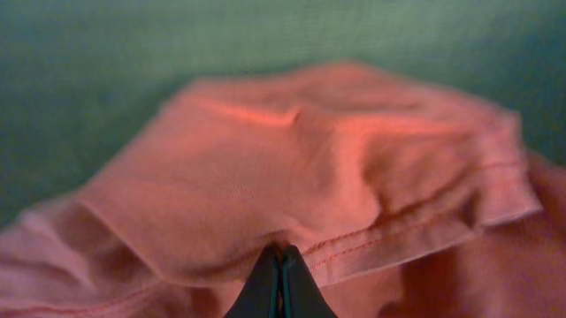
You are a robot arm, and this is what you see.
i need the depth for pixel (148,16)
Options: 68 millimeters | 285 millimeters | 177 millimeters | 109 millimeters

177 millimeters

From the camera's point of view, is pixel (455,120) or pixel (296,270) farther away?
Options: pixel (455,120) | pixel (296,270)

pixel (455,120)

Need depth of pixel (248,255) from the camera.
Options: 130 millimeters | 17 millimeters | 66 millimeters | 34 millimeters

130 millimeters

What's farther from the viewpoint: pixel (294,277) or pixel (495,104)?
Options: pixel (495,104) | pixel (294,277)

pixel (495,104)

